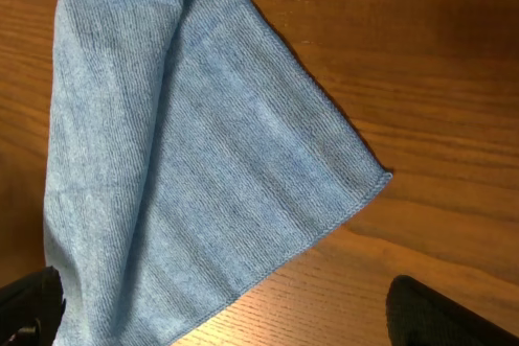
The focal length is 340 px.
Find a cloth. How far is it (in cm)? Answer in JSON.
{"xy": [212, 166], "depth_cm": 23.0}
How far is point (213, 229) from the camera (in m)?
0.235
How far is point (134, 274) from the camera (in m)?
0.258
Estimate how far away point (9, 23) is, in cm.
27.5
